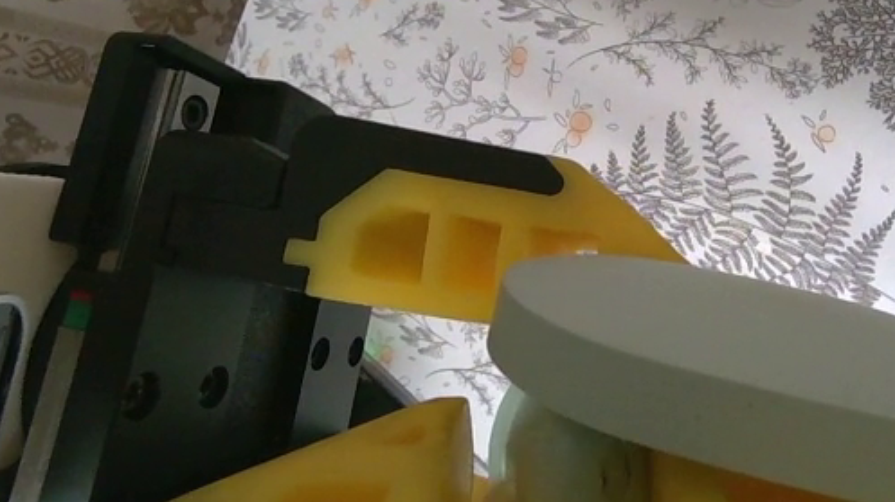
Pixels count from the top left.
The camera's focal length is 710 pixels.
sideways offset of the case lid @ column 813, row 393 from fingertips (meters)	right: 0.02
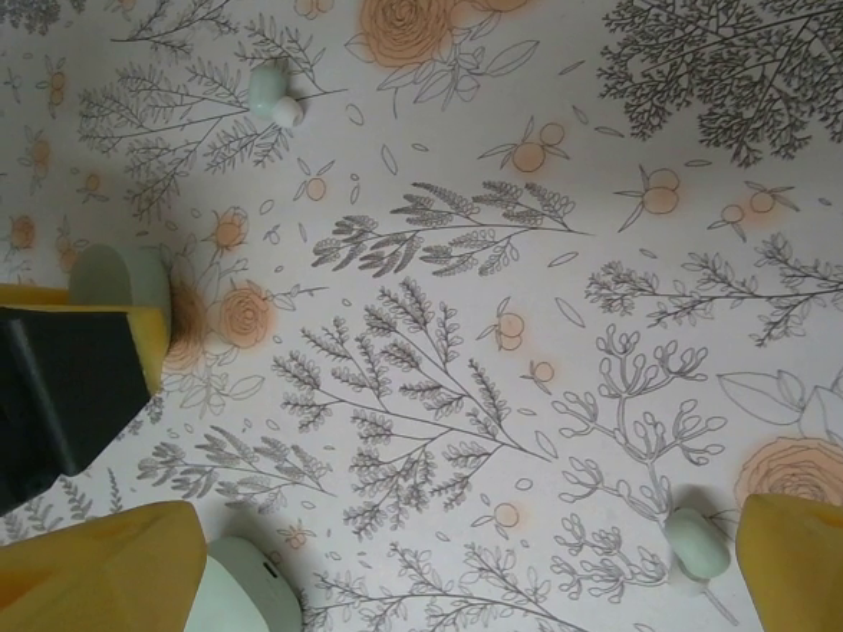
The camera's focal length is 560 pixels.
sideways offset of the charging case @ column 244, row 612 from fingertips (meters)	left: 0.09
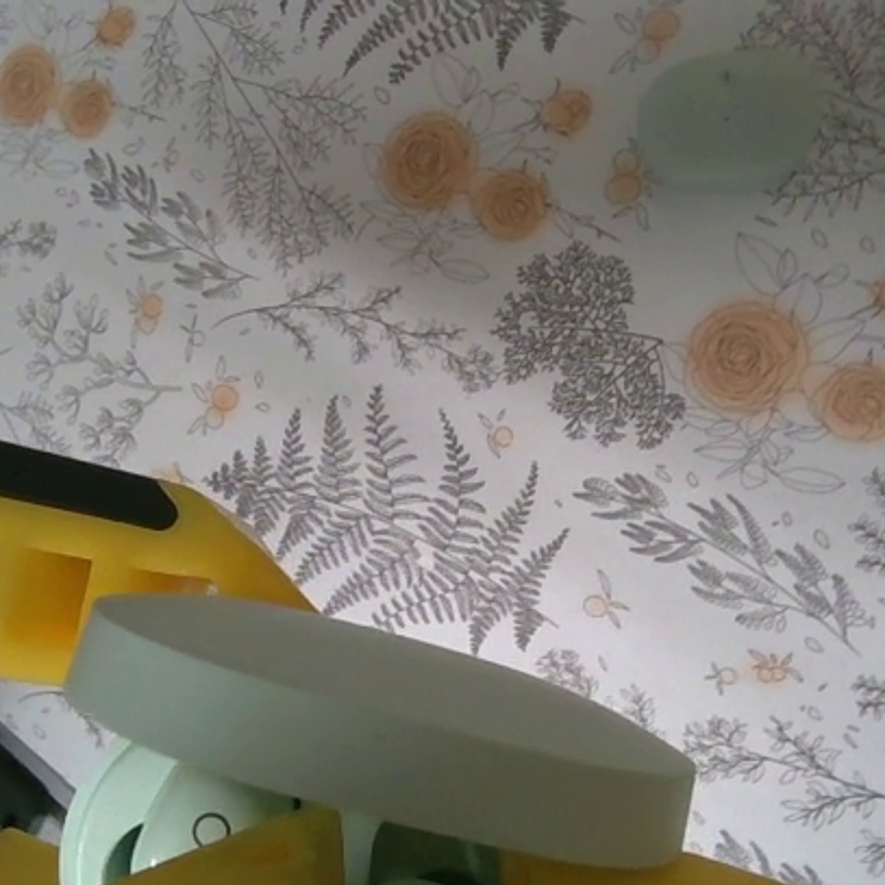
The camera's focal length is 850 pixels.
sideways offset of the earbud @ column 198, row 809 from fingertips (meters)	left: 0.02
